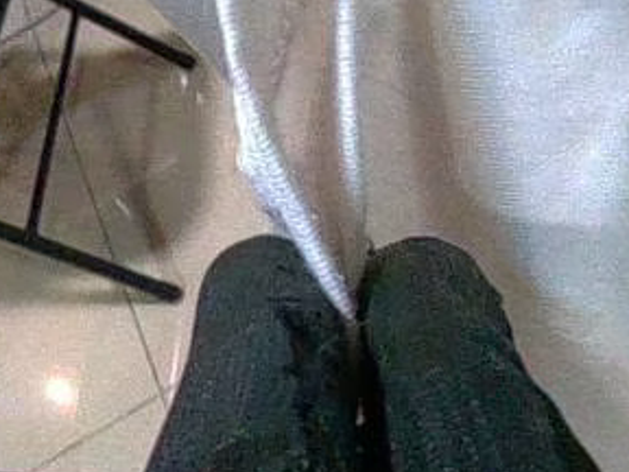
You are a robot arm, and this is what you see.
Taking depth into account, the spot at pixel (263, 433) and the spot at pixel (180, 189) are 108.1 centimeters apart.
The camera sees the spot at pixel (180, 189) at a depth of 112.7 centimeters.
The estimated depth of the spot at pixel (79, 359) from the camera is 101.3 centimeters.
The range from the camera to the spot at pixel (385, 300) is 8.0 centimeters.
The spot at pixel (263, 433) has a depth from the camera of 6.2 centimeters.
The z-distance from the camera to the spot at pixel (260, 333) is 7.2 centimeters.
